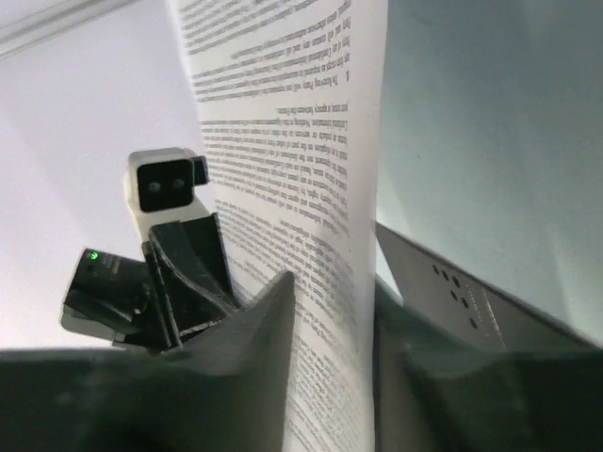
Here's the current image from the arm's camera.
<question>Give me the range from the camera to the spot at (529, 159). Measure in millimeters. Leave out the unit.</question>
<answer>121</answer>
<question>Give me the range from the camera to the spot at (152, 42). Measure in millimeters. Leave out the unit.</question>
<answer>697</answer>
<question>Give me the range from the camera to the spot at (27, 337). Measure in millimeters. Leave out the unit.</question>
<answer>781</answer>
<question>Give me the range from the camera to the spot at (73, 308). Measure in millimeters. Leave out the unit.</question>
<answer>340</answer>
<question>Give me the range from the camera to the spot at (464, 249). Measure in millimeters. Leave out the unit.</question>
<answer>212</answer>
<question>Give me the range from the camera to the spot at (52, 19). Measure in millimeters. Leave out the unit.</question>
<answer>635</answer>
